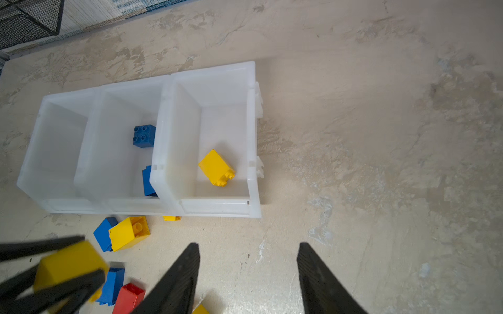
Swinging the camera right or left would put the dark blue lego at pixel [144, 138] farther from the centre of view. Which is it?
right
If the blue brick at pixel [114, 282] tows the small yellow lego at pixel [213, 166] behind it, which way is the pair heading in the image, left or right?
left
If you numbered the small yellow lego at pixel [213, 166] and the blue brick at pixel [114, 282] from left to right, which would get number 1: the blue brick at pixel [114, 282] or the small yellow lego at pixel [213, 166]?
the blue brick
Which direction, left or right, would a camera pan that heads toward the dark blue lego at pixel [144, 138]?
left
